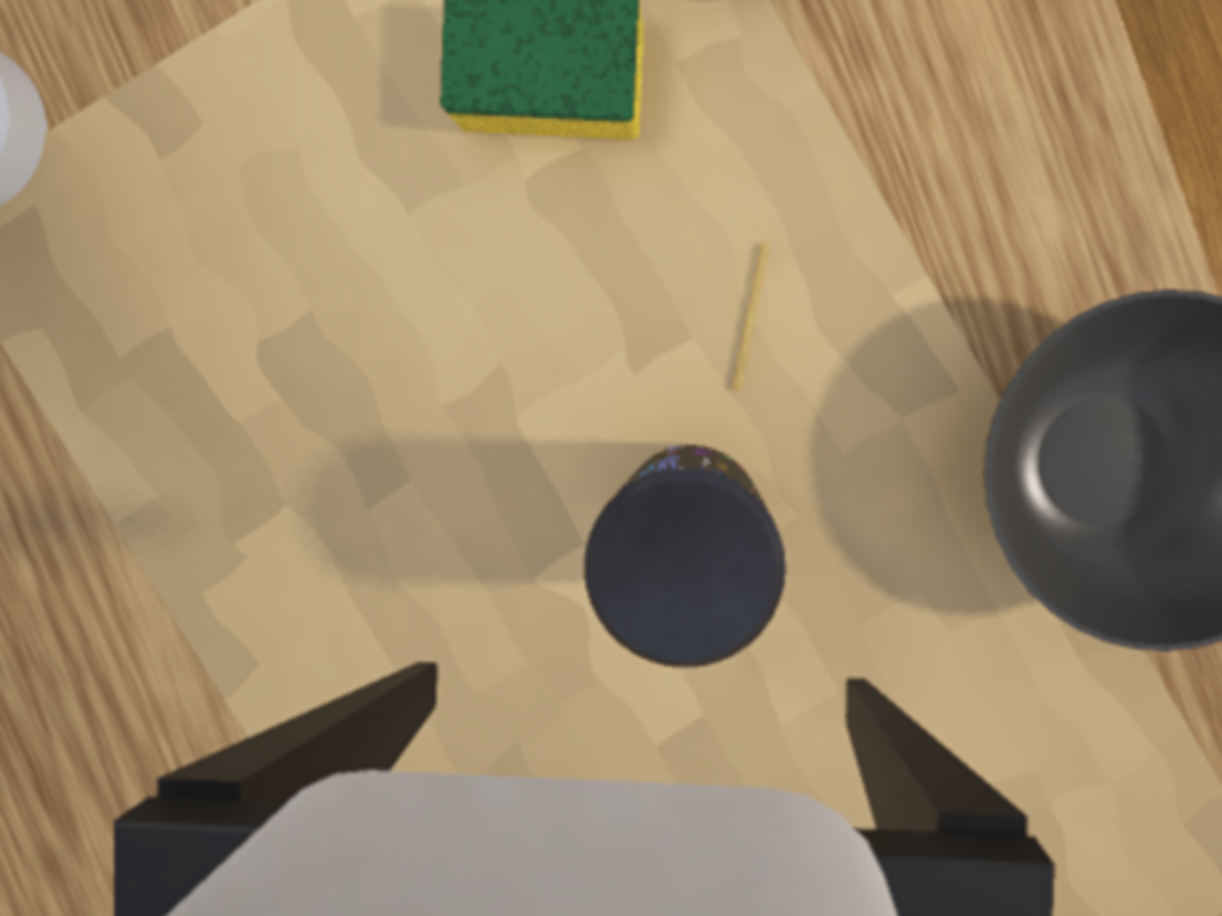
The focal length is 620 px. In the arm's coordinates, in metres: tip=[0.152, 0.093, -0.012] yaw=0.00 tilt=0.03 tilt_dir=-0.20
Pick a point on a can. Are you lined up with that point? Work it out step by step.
Can: pixel (685, 559)
Where the gripper would land: (662, 585)
Gap right in the picture ≈ 0.008 m
Gap up in the picture ≈ 0.009 m
Picture right, in the arm's axes = (cos(yaw), sin(yaw)) = (cos(0.00), sin(0.00)) = (1.000, 0.000)
Picture up, in the arm's axes = (-sin(yaw), cos(yaw)) = (0.000, 1.000)
Move = gap right * picture right + gap up * picture up = 0.008 * (1.000, 0.000) + 0.009 * (0.000, 1.000) = (0.008, 0.009) m
New position = tip + move = (0.152, 0.093) + (0.008, 0.009) = (0.160, 0.102) m
Distance to move = sqrt(0.008^2 + 0.009^2) = 0.012 m
Lined up (within 0.02 m)? 0.012 < 0.02, so yes
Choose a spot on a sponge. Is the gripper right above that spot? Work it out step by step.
Sponge: pixel (541, 60)
Where the gripper would land: (662, 585)
Gap right in the picture ≈ -0.067 m
Gap up in the picture ≈ 0.226 m
Picture right, in the arm's axes = (cos(yaw), sin(yaw)) = (cos(0.00), sin(0.00)) = (1.000, 0.000)
Picture up, in the arm's axes = (-sin(yaw), cos(yaw)) = (0.000, 1.000)
Move = gap right * picture right + gap up * picture up = -0.067 * (1.000, 0.000) + 0.226 * (0.000, 1.000) = (-0.067, 0.226) m
New position = tip + move = (0.152, 0.093) + (-0.067, 0.226) = (0.085, 0.319) m
Distance to move = sqrt((-0.067)^2 + 0.226^2) = 0.236 m
Lined up (within 0.02 m)? 0.236 >= 0.02, so no
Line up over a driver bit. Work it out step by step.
Driver bit: pixel (751, 317)
Where the gripper would land: (662, 585)
Gap right in the picture ≈ 0.038 m
Gap up in the picture ≈ 0.109 m
Picture right, in the arm's axes = (cos(yaw), sin(yaw)) = (cos(0.00), sin(0.00)) = (1.000, 0.000)
Picture up, in the arm's axes = (-sin(yaw), cos(yaw)) = (0.000, 1.000)
Move = gap right * picture right + gap up * picture up = 0.038 * (1.000, 0.000) + 0.109 * (0.000, 1.000) = (0.038, 0.109) m
New position = tip + move = (0.152, 0.093) + (0.038, 0.109) = (0.190, 0.202) m
Distance to move = sqrt(0.038^2 + 0.109^2) = 0.115 m
Lined up before the move (within 0.02 m)? 0.115 >= 0.02, so no
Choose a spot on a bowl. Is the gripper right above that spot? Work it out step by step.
Bowl: pixel (1166, 470)
Where the gripper would land: (662, 585)
Gap right in the picture ≈ 0.257 m
Gap up in the picture ≈ 0.034 m
Picture right, in the arm's axes = (cos(yaw), sin(yaw)) = (cos(0.00), sin(0.00)) = (1.000, 0.000)
Picture up, in the arm's axes = (-sin(yaw), cos(yaw)) = (0.000, 1.000)
Move = gap right * picture right + gap up * picture up = 0.257 * (1.000, 0.000) + 0.034 * (0.000, 1.000) = (0.257, 0.034) m
New position = tip + move = (0.152, 0.093) + (0.257, 0.034) = (0.409, 0.127) m
Distance to move = sqrt(0.257^2 + 0.034^2) = 0.259 m
Lined up (within 0.02 m)? 0.259 >= 0.02, so no
